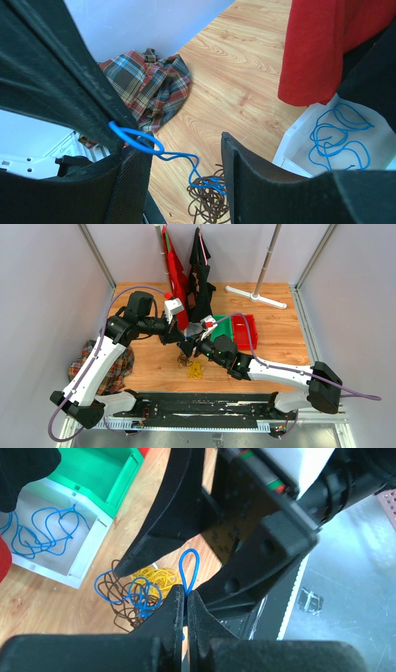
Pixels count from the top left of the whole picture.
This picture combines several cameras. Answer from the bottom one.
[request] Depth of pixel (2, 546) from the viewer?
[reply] From the viewpoint of this photo, pixel (2, 546) is 26.5 centimeters away.
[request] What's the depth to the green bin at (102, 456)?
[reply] The camera sees the green bin at (102, 456) at a depth of 44.2 centimeters.
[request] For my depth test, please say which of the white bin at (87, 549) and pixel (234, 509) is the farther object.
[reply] Comparing the white bin at (87, 549) with pixel (234, 509), the object at greater depth is the white bin at (87, 549).
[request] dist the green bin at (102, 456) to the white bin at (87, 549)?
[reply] Between the green bin at (102, 456) and the white bin at (87, 549), the distance is 17.7 centimeters.
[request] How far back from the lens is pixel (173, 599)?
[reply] Seen from the camera, pixel (173, 599) lies at a depth of 11.9 centimeters.
